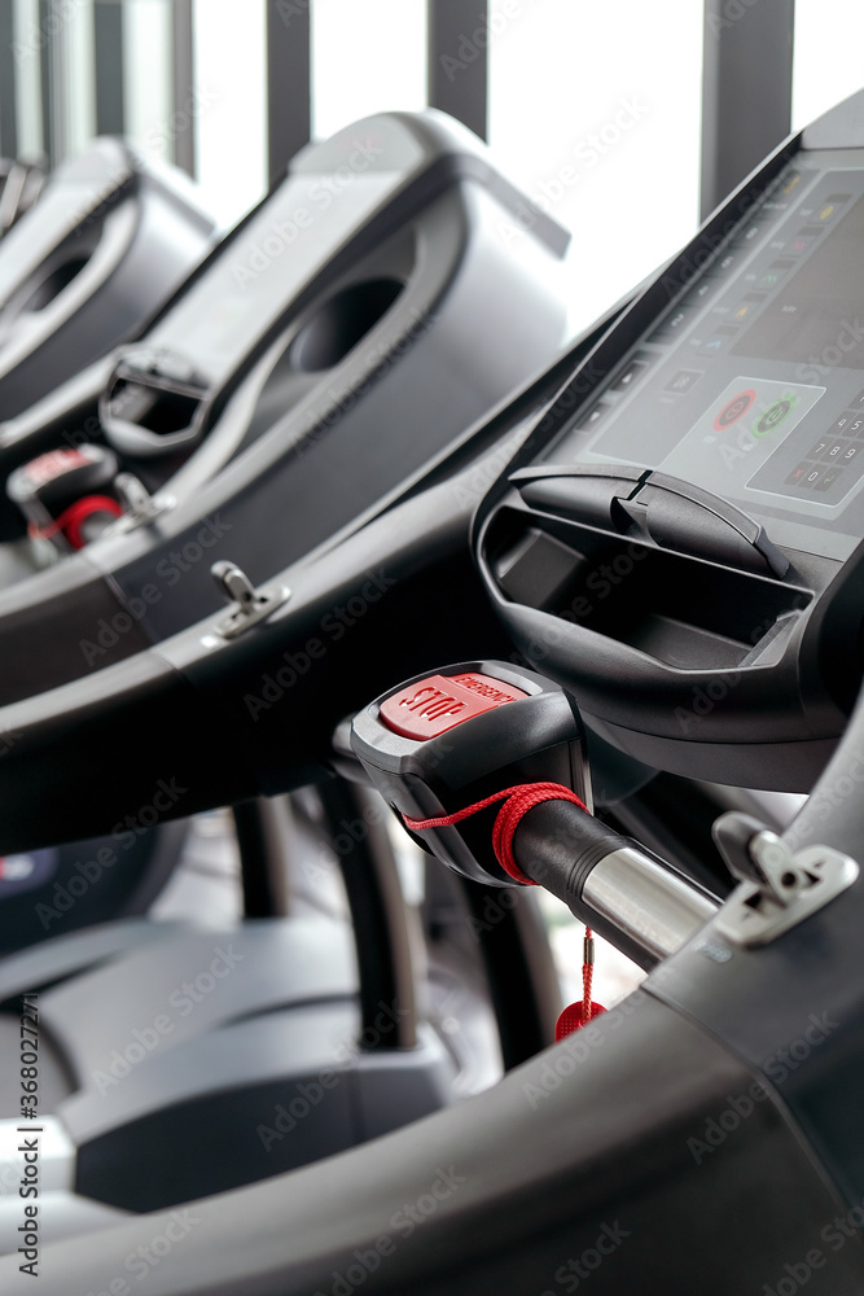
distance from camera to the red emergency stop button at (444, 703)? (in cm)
approx. 90.8 cm
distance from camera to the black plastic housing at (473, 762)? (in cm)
approx. 86.2 cm
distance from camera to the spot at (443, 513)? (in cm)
approx. 112.9 cm
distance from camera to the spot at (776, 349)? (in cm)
approx. 101.9 cm
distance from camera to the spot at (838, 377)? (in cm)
approx. 97.4 cm
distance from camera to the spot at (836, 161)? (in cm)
approx. 108.3 cm
